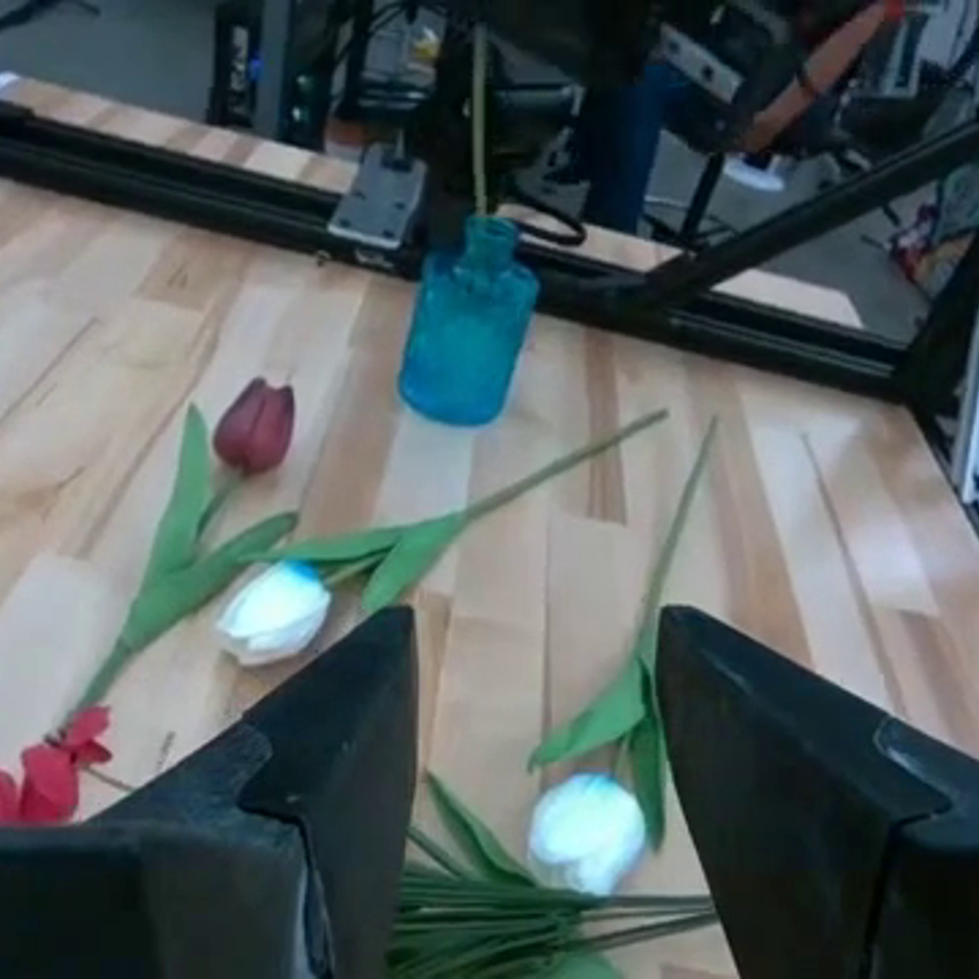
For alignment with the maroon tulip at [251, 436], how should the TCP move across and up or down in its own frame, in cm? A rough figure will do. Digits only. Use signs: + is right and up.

(-11, -6)

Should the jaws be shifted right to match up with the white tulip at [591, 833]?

yes

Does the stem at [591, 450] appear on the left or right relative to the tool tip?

right

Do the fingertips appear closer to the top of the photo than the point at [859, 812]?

yes

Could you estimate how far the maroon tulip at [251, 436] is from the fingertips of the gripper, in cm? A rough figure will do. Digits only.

32

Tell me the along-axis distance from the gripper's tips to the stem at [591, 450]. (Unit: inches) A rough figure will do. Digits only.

16

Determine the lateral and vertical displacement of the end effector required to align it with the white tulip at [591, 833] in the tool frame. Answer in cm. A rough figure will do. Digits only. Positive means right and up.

(3, -15)

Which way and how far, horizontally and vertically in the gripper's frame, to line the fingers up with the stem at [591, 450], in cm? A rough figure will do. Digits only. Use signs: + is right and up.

(7, -9)

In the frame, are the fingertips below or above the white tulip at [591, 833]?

above

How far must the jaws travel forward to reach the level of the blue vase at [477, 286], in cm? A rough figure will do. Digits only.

38

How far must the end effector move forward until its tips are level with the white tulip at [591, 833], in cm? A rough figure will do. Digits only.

14

